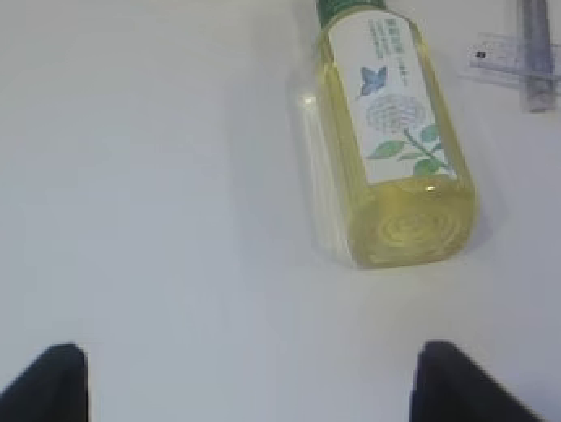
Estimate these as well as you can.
1. What's the distance from my viewpoint to point (x=174, y=333)?
39.6 cm
2. What's the distance from my viewpoint to point (x=187, y=177)?
45.5 cm
3. What's the distance from my viewpoint to point (x=130, y=195)?
44.9 cm
